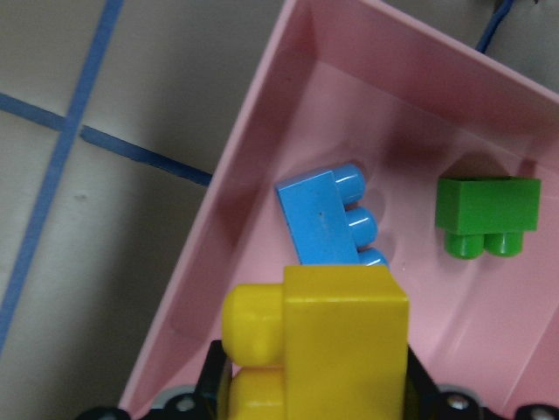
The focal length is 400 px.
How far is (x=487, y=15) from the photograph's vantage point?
296 millimetres

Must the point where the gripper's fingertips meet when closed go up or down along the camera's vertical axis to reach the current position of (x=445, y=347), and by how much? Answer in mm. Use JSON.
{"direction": "down", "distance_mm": 57}

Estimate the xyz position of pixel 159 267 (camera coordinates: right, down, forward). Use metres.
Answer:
(-0.089, 0.041, 0.296)

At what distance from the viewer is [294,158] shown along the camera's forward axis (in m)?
0.293

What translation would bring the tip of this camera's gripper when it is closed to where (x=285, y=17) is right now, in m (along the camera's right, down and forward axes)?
(-0.011, -0.143, 0.020)

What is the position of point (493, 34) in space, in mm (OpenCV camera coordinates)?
(157, -131, 299)

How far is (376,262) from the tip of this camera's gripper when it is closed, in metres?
0.136

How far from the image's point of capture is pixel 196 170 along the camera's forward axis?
28.7 cm

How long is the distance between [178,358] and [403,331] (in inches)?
7.92

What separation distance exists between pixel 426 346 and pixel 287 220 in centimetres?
17.2

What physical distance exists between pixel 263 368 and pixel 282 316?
26 millimetres

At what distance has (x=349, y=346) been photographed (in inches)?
4.82

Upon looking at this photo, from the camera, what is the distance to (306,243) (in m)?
0.272

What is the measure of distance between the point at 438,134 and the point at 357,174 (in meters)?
0.080

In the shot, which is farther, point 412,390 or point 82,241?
point 82,241

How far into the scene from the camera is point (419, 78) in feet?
0.802

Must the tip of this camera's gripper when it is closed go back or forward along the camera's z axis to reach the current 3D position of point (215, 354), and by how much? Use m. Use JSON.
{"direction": "back", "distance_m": 0.020}

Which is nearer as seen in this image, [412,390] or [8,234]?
[412,390]

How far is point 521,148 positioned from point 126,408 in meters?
0.308

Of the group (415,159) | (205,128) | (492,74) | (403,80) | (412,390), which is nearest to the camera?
(412,390)

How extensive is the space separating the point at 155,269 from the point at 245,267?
2.60 inches

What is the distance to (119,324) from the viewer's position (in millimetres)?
300

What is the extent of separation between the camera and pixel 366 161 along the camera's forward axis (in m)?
0.301

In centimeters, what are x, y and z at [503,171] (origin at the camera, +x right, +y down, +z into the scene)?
(17.5, -3.2, 31.9)

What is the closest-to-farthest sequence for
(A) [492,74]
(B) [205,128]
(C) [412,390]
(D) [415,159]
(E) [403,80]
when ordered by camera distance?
(C) [412,390]
(A) [492,74]
(E) [403,80]
(B) [205,128]
(D) [415,159]

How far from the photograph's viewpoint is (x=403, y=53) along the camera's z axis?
22.0 centimetres

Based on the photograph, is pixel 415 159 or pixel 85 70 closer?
pixel 85 70
